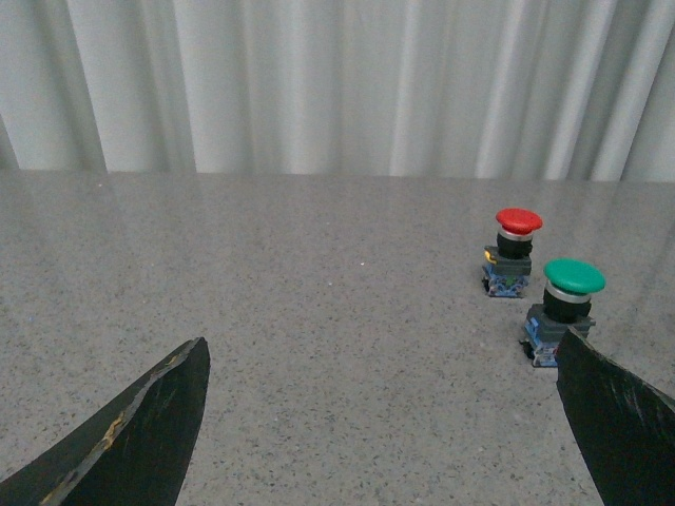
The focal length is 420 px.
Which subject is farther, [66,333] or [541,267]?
[541,267]

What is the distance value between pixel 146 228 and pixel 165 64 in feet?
0.937

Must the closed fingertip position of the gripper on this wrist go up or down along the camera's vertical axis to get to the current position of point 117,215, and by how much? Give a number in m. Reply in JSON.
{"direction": "up", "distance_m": 0.078}

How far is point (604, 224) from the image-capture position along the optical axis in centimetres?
53.5

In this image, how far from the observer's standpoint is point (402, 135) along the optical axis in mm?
656

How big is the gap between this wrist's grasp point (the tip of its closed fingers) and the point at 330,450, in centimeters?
16.9

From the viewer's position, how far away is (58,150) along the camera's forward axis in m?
0.683

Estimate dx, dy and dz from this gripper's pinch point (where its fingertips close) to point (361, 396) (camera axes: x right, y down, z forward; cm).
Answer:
(0.7, 7.0, 17.9)

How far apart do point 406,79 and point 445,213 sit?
0.709ft

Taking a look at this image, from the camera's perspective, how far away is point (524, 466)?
237 millimetres

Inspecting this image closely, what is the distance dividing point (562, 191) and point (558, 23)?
239mm

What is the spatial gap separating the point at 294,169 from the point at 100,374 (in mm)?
462

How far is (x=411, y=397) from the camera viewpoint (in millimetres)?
280

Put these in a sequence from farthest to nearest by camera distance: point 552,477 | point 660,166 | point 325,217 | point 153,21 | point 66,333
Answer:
point 660,166
point 153,21
point 325,217
point 66,333
point 552,477

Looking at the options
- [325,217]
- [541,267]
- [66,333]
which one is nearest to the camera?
[66,333]

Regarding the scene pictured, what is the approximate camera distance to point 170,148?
70.4 cm

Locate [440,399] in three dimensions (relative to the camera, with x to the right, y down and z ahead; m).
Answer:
(0.069, 0.093, 0.280)

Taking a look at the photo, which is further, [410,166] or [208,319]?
[410,166]

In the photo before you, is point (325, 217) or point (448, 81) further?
point (448, 81)

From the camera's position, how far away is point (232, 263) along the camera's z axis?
17.20 inches

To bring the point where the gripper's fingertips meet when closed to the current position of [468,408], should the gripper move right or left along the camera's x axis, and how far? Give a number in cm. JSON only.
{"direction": "right", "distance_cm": 7.7}

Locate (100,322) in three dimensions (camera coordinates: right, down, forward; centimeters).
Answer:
(-19.7, 5.2, 34.8)

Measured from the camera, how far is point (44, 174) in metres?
0.694

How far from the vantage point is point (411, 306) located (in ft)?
1.222

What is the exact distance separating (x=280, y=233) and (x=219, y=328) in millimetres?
183

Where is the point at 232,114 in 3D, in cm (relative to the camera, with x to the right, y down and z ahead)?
(-16.4, -22.7, 65.8)

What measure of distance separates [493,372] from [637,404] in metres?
0.240
